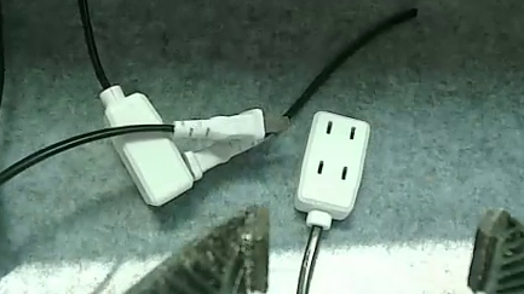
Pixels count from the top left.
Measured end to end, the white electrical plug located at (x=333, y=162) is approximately 6.1 cm.
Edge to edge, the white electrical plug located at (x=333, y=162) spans 3.3 cm.
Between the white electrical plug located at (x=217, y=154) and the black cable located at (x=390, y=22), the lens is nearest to the white electrical plug.
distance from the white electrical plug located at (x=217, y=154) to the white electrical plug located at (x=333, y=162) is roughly 6.2 cm
